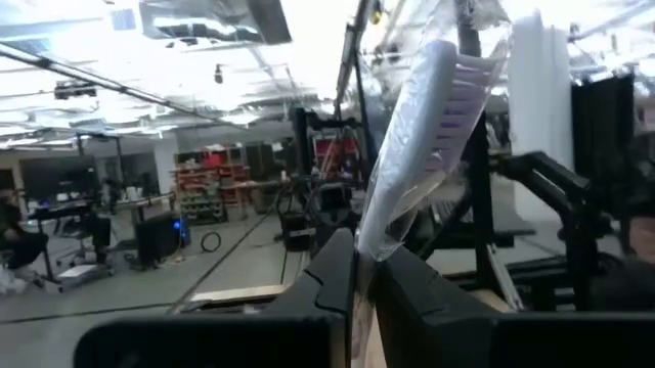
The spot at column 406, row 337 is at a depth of 6.7 cm.
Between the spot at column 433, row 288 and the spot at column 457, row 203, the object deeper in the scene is the spot at column 457, row 203.
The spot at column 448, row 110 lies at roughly 7.1 cm from the camera.
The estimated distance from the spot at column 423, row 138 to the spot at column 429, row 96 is 0.9 cm.
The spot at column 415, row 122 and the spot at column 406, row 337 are 4.5 cm apart.
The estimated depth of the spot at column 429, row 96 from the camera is 7.0 cm.
